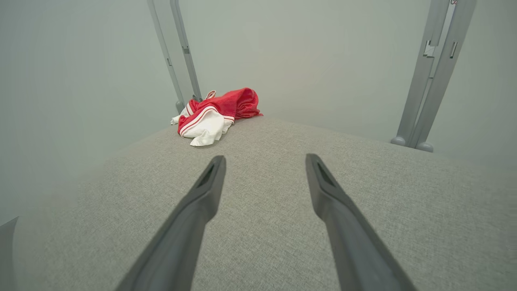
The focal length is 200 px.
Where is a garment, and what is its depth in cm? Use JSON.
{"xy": [220, 109], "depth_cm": 44.8}
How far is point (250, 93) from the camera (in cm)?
50.0
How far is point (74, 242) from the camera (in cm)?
24.4
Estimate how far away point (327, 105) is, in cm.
68.5
